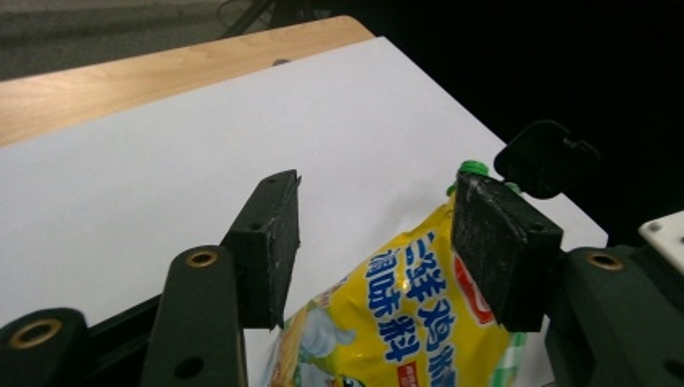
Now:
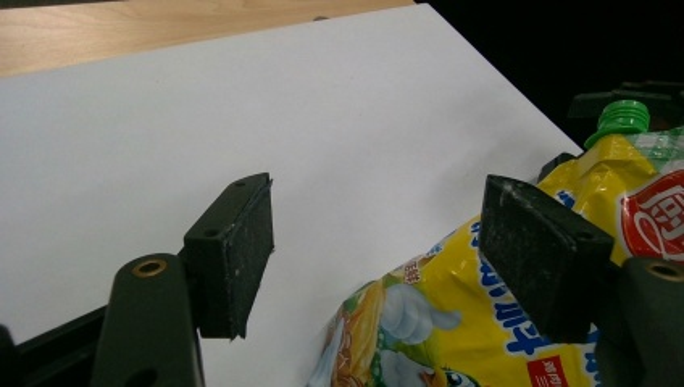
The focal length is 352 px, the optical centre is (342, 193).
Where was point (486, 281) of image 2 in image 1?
[372, 305]
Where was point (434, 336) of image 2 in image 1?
[336, 350]
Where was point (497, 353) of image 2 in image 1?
[378, 361]
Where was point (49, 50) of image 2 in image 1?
[31, 117]
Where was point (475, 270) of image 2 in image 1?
[364, 297]
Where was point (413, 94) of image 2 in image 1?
[364, 127]
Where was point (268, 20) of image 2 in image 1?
[230, 68]
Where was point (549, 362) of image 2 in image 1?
[409, 366]
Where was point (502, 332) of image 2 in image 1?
[383, 345]
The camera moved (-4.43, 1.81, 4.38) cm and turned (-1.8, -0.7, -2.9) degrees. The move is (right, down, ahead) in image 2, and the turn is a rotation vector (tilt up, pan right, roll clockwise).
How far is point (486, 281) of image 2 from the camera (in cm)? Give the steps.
Same point in image 1: (372, 305)
Lens distortion: small
Without the rotation = (372, 305) rotated by (1.8, 0.7, 2.9) degrees = (371, 295)
Parallax in x = 371 - 486 = -115 px
Pixels from centre = 371 - 342 = 29 px
Depth = (focal length * move right - pixels from centre * move ahead) / parallax = (352 * (-4.43) - 29 * 4.38) / (-115) = (-1559.36 - 127.02) / (-115) = -1686.38 / (-115) = 14.7 cm
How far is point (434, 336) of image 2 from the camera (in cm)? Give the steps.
Same point in image 1: (336, 350)
Lens distortion: small
Without the rotation = (336, 350) rotated by (1.8, 0.7, 2.9) degrees = (333, 336)
Parallax in x = 333 - 434 = -101 px
Pixels from centre = 333 - 342 = -9 px
Depth = (focal length * move right - pixels from centre * move ahead) / parallax = (352 * (-4.43) - (-9) * 4.38) / (-101) = (-1559.36 - (-39.42)) / (-101) = -1519.94 / (-101) = 15.0 cm
